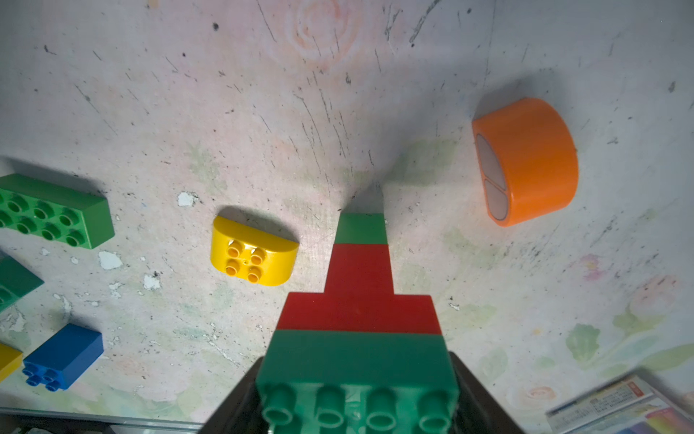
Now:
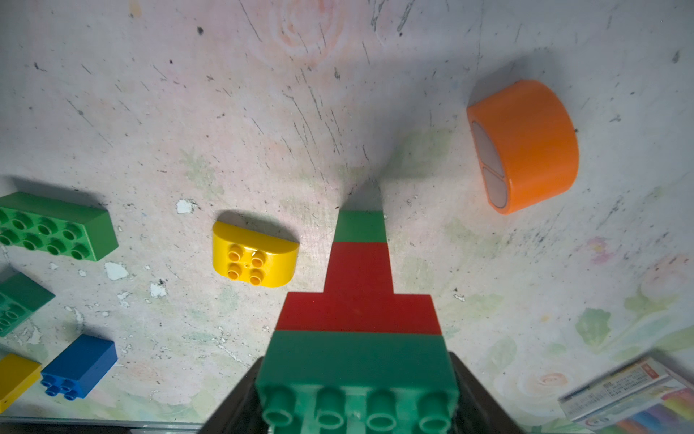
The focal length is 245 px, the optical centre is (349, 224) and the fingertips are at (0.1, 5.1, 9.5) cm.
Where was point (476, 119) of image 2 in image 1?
[480, 132]
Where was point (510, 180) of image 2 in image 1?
[512, 193]
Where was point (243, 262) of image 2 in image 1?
[242, 259]
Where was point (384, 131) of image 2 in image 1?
[391, 137]
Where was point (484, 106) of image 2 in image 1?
[489, 120]
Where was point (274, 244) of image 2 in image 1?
[274, 243]
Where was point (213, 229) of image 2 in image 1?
[214, 224]
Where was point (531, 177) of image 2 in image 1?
[532, 191]
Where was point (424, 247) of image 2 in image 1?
[422, 254]
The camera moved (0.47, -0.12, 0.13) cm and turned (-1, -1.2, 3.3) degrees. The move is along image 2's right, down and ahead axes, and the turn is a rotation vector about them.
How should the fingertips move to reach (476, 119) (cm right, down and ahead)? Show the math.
In image 1: (480, 132)
Lens distortion: small
With the camera's turn undone = (480, 132) rotated by (1, 1.2, -3.3) degrees = (482, 118)
Parallax in x = 482 - 476 = 6 px, too small to triangulate
Depth by eye ≈ 13.4 cm
Right of the camera ≈ 6.9 cm
Down from the camera ≈ -5.4 cm
From the fingertips = (right, down, depth) - fingertips = (6.9, -5.4, 13.4) - (0.1, 5.1, 9.5) = (6.8, -10.5, 3.9) cm
Between the fingers? no
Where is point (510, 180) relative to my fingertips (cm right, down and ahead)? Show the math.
In image 1: (512, 193)
Lens distortion: small
With the camera's turn undone = (512, 193) rotated by (1, 1.2, -3.3) degrees = (518, 179)
Parallax in x = 518 - 510 = 8 px, too small to triangulate
Depth by eye ≈ 12.4 cm
Right of the camera = (x - centre x) × depth / focal length = (510 - 349) × 12.4 / 245 = 8.1 cm
Down from the camera = (y - centre y) × depth / focal length = (180 - 224) × 12.4 / 245 = -2.2 cm
From the fingertips = (right, down, depth) - fingertips = (8.1, -2.2, 12.4) - (0.1, 5.1, 9.5) = (8.0, -7.3, 2.9) cm
Between the fingers? no
